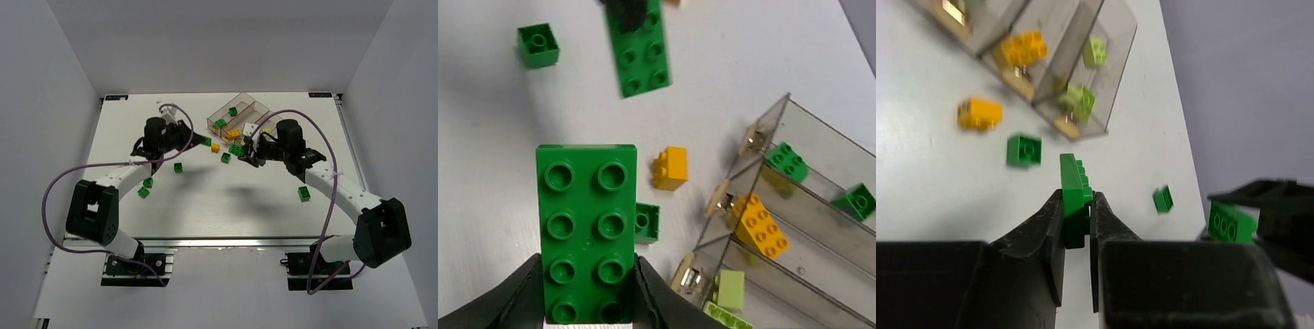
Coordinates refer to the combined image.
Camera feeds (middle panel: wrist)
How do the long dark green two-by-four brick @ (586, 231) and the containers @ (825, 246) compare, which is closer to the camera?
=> The long dark green two-by-four brick
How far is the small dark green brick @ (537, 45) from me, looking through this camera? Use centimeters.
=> About 35.9 cm
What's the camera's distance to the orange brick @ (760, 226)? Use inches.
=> About 14.3 in
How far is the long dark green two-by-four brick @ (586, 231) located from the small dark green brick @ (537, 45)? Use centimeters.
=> About 29.3 cm
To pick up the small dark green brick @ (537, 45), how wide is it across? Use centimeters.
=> About 3.6 cm
